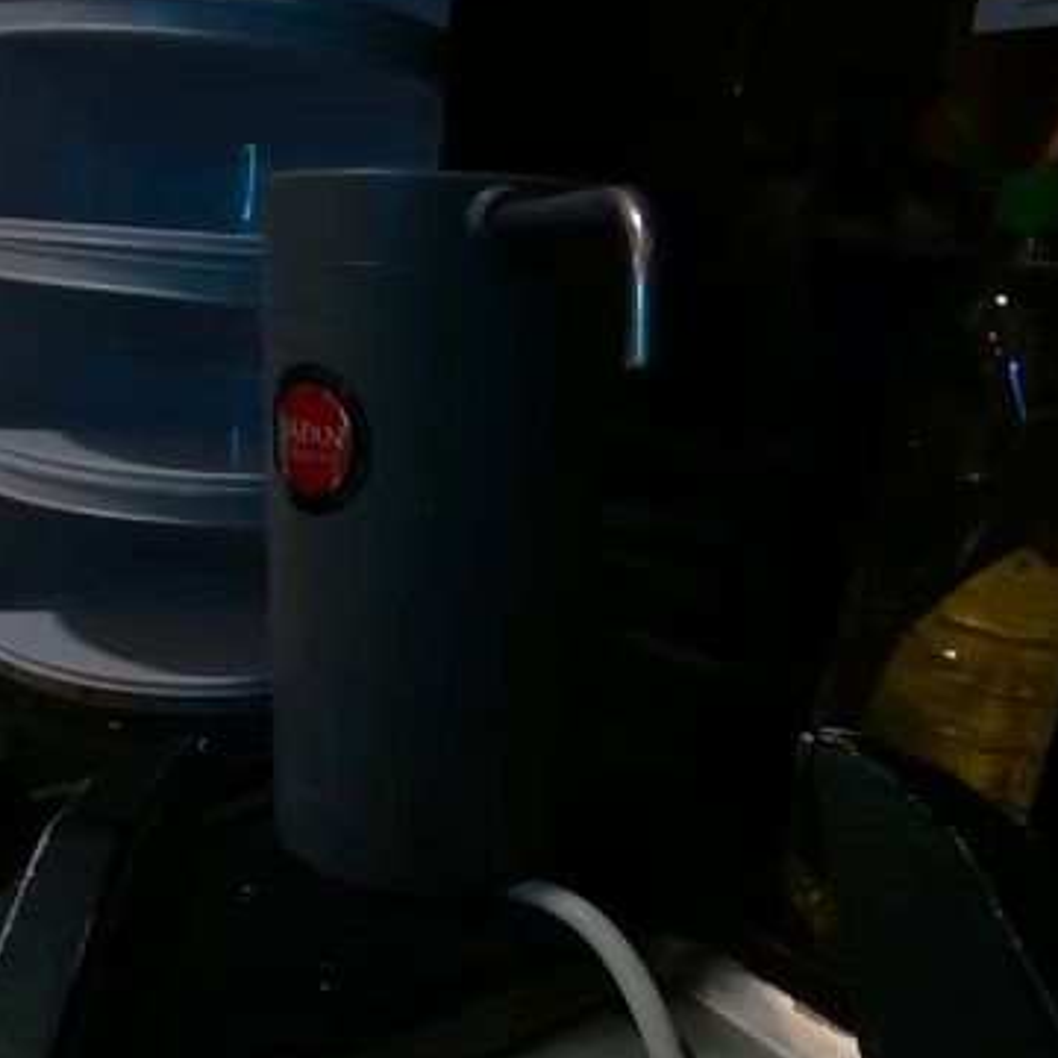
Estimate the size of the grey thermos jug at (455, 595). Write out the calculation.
Real size: about 23.3 cm
Edge pixels: (455, 174), (455, 891)
Size in pixels = 891 - 174 = 717 px
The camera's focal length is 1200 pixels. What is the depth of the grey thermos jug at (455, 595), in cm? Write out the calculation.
Depth = focal length * real size / size in pixels = 1200 * 23.3 / 717 = 39.0 cm
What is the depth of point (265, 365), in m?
0.403
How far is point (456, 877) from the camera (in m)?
0.408
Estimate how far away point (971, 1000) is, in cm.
8.0
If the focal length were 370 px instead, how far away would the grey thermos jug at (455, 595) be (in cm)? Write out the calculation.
Depth = focal length * real size / size in pixels = 370 * 23.3 / 717 = 12.0 cm
